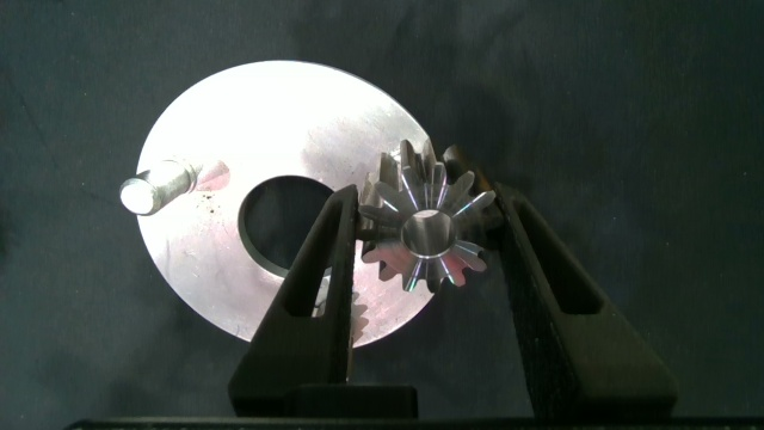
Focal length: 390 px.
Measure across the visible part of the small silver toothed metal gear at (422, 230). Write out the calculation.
True size ≈ 4.0 cm
Opposite edges: (416, 284), (433, 152)
Size in the image = √((433 - 416)² + (284 - 152)²) = 133 px
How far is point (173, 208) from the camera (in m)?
0.16
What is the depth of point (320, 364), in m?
0.07
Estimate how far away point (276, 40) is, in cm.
14.3
